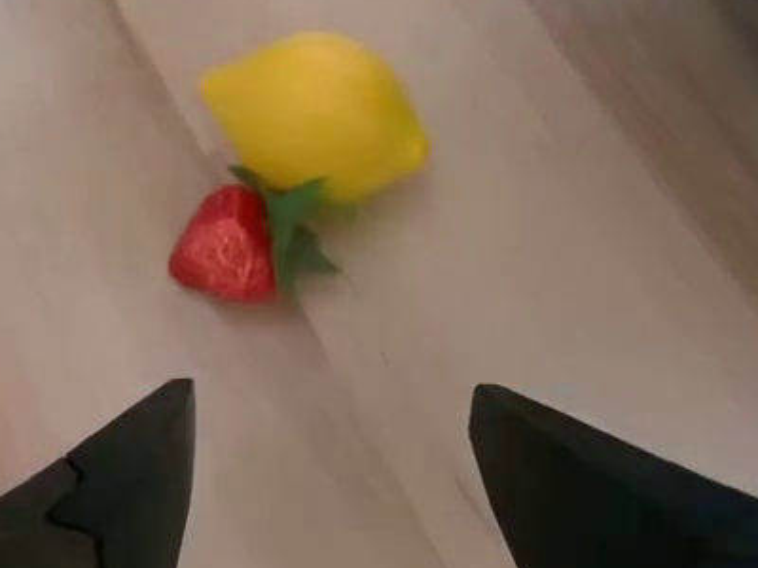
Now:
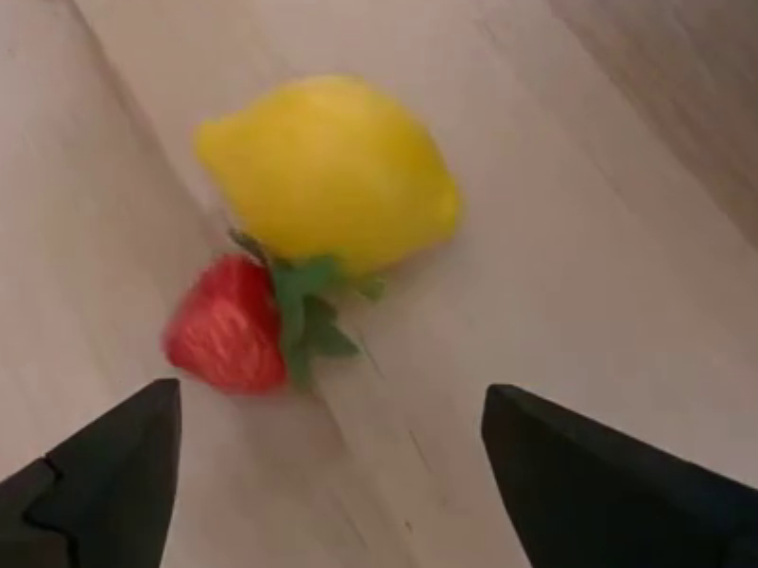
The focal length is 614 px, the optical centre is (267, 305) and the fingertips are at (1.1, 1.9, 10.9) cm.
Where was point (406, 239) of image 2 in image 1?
[381, 174]
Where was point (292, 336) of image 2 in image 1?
[281, 255]
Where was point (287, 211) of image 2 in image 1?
[280, 143]
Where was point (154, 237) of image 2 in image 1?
[161, 169]
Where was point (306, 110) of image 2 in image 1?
[297, 60]
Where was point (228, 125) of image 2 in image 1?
[230, 70]
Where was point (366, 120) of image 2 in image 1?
[350, 71]
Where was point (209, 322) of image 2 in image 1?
[213, 237]
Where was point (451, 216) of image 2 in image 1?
[420, 157]
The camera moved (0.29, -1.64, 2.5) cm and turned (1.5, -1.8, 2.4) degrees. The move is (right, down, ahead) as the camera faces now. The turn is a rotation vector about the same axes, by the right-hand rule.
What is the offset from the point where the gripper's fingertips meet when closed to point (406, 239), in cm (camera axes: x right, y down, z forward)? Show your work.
Match in image 1: (381, 174)
Lens distortion: small
Corrected for the turn = (381, 174) rotated by (-1.5, 1.8, -2.4) degrees = (395, 185)
Disparity in y = 185 − 239 = -54 px
Pixels from centre = 185 − 305 = -120 px
Depth = (focal length × move down − pixels from centre × move ahead) ÷ disparity = (614 × (-1.64) − (-120) × 2.5) ÷ (-54) = (-1006.96 − (-300)) ÷ (-54) = -706.96 ÷ (-54) = 13.1 cm
Right of the camera = (x − centre x) × depth ÷ focal length = (406 − 267) × 13.1 ÷ 614 = 3.0 cm
Down from the camera = (y − centre y) × depth ÷ focal length = (239 − 305) × 13.1 ÷ 614 = -1.4 cm
From the fingertips = (right, down, depth) − fingertips = (3.0, -1.4, 13.1) − (1.1, 1.9, 10.9) = (1.9, -3.3, 2.2) cm
Between the fingers? no
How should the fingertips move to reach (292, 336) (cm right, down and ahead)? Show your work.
Match in image 1: (281, 255)
Lens distortion: small
Corrected for the turn = (281, 255) rotated by (-1.5, 1.8, -2.4) degrees = (299, 270)
Disparity in y = 270 − 336 = -66 px
Pixels from centre = 270 − 305 = -35 px
Depth = (focal length × move down − pixels from centre × move ahead) ÷ disparity = (614 × (-1.64) − (-35) × 2.5) ÷ (-66) = (-1006.96 − (-87.5)) ÷ (-66) = -919.46 ÷ (-66) = 13.9 cm
Right of the camera = (x − centre x) × depth ÷ focal length = (292 − 267) × 13.9 ÷ 614 = 0.6 cm
Down from the camera = (y − centre y) × depth ÷ focal length = (336 − 305) × 13.9 ÷ 614 = 0.7 cm
From the fingertips = (right, down, depth) − fingertips = (0.6, 0.7, 13.9) − (1.1, 1.9, 10.9) = (-0.5, -1.2, 3.0) cm
Between the fingers? no
